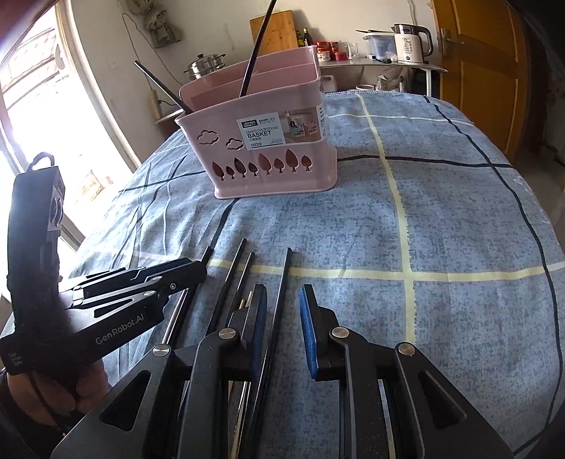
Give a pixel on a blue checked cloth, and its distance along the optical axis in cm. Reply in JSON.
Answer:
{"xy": [441, 219], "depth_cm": 14.9}

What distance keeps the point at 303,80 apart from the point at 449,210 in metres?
0.180

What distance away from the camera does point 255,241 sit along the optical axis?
0.627 ft

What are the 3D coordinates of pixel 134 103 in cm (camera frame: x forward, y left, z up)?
(99.5, 98.0, 88.9)

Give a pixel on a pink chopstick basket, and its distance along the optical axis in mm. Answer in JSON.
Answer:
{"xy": [268, 155], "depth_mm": 200}

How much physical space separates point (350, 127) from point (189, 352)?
0.337m

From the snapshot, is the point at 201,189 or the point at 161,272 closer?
the point at 161,272

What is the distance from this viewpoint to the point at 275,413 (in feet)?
0.323

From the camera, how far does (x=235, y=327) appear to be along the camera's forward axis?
0.088 meters

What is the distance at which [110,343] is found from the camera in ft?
0.236

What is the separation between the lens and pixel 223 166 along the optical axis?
0.221 meters

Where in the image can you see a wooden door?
(487, 71)

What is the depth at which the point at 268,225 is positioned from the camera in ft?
0.653

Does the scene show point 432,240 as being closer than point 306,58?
Yes

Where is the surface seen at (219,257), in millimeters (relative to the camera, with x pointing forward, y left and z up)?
(188, 55, -18)

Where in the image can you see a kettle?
(411,42)

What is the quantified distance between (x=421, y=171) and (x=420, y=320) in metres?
0.163

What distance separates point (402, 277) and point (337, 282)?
4.7 centimetres

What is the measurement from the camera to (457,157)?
195 millimetres

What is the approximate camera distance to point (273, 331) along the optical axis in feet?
0.439

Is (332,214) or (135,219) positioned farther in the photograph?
(135,219)
